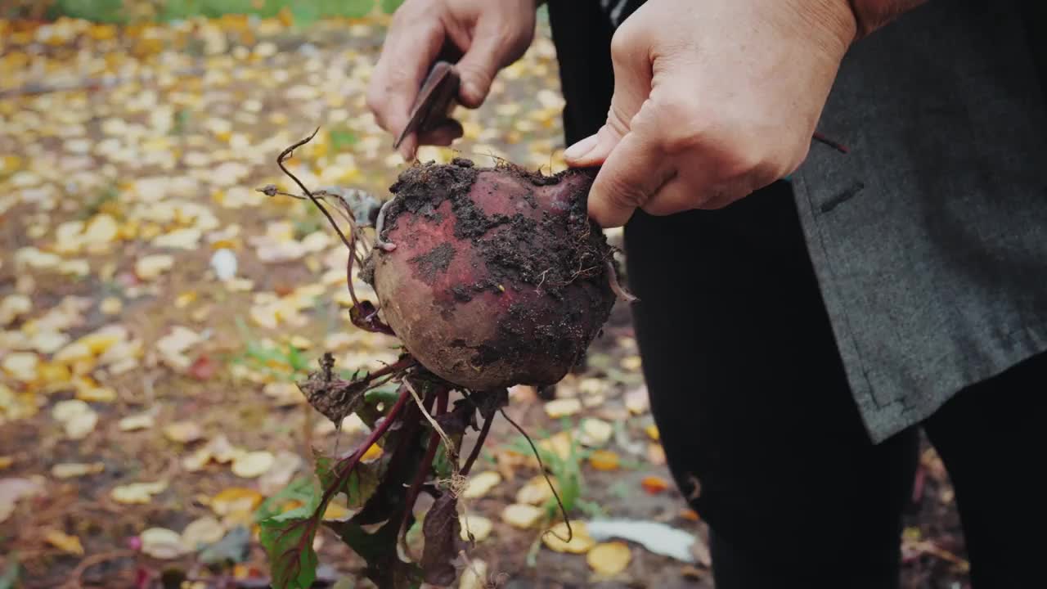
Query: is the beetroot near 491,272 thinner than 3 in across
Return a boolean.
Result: False
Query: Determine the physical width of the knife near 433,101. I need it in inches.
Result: Approximately 0.8 in.
